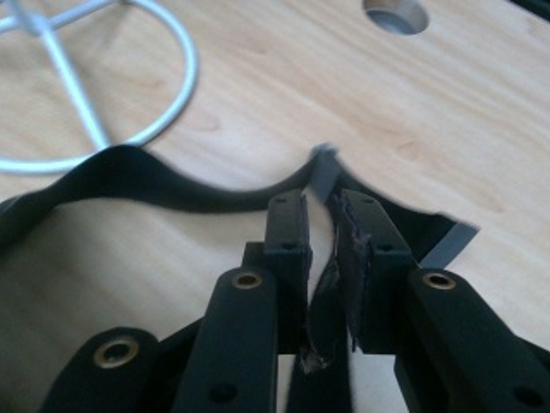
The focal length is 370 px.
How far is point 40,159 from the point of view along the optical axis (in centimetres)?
17.5

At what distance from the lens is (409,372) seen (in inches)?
2.83

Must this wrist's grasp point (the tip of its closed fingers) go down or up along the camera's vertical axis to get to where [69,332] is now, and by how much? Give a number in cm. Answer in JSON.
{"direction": "down", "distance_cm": 4.0}

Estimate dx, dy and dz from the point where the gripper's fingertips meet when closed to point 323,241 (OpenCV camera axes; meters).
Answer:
(0.012, 0.008, 0.062)

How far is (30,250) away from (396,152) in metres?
0.181

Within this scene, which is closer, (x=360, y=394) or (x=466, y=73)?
(x=360, y=394)

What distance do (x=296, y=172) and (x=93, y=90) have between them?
11.5 cm

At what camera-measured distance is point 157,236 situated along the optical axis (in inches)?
6.48

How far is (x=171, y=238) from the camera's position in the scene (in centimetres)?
16.5

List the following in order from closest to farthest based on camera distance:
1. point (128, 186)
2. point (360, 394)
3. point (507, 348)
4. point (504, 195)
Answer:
point (507, 348), point (360, 394), point (128, 186), point (504, 195)

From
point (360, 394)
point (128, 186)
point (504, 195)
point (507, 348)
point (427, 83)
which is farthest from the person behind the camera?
point (427, 83)

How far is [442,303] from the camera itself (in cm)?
6.5

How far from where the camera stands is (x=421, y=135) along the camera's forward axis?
212mm

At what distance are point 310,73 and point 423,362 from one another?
19.0 cm

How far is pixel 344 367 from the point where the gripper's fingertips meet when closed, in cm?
6.4

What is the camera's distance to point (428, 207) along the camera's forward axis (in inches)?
7.50

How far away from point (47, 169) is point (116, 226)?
0.140ft

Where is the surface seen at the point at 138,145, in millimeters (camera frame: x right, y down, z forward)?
(-66, -30, 183)

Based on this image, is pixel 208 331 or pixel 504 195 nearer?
pixel 208 331

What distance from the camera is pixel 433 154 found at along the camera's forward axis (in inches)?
8.14

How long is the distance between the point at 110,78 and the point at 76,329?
130 mm

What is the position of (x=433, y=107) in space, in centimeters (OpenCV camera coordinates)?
(9.6, -6.0, 22.3)

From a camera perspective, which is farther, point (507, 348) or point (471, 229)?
point (471, 229)

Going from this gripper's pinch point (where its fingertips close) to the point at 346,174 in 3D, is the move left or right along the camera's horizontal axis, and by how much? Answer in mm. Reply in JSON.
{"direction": "right", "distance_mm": 24}

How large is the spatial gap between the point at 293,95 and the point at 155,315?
13.7cm

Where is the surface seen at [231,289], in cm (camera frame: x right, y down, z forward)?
(-0.8, 1.6, 7.2)

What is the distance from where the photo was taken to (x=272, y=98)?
0.209 metres
